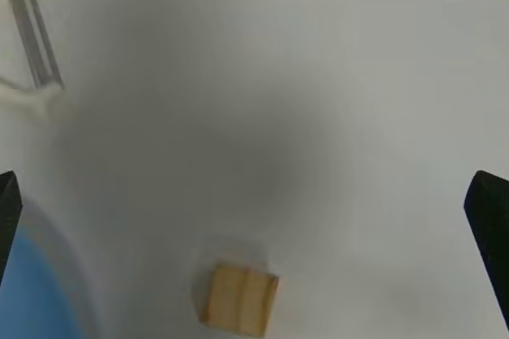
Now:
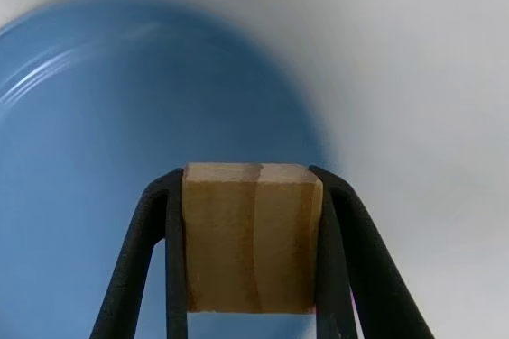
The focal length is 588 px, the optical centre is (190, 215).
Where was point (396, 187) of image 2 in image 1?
out of view
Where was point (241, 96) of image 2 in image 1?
out of view
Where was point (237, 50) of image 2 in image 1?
out of view
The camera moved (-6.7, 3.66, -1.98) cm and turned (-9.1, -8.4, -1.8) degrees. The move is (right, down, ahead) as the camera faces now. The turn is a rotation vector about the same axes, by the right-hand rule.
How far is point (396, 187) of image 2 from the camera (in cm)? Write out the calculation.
In image 1: out of view, so can't triangulate
Estimated depth ≈ 27.0 cm
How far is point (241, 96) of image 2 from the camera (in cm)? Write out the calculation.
In image 1: out of view, so can't triangulate
Estimated depth ≈ 27.1 cm
